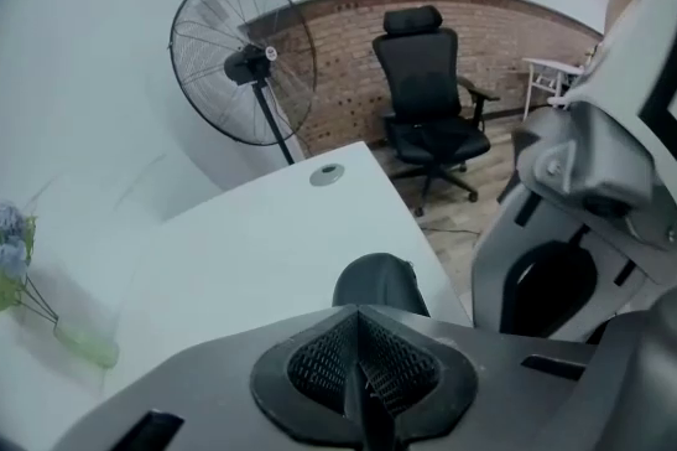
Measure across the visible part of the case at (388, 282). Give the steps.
Actual size ≈ 6.1 cm
Endpoints: (339, 277), (417, 285)
Size in the image = √((417 - 339)² + (285 - 277)²) = 78 px
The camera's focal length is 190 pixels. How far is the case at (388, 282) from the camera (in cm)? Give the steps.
Depth = focal length × actual size / size in the image = 190 × 6.1 / 78 = 14.9 cm
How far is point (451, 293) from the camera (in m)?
0.150
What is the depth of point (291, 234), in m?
0.250
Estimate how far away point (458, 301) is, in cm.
14.4
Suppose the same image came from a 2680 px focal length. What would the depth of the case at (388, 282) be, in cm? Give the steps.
Depth = focal length × actual size / size in the image = 2680 × 6.1 / 78 = 209.6 cm
